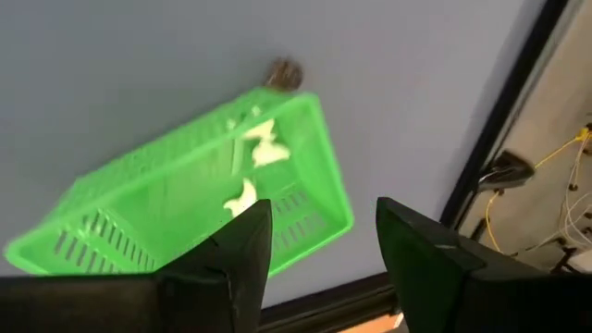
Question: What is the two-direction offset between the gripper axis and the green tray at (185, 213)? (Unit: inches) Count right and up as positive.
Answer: -3, -2

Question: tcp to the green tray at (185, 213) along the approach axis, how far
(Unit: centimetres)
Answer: 9

